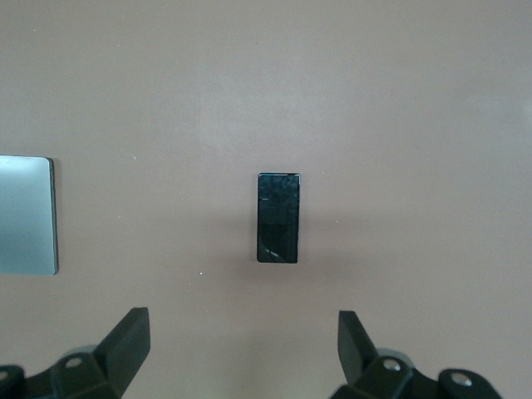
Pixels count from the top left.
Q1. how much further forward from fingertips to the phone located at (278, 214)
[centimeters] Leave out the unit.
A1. 39.2

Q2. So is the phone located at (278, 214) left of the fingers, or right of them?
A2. right

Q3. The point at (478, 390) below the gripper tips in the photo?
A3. yes

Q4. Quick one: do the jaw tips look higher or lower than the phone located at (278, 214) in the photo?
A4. lower

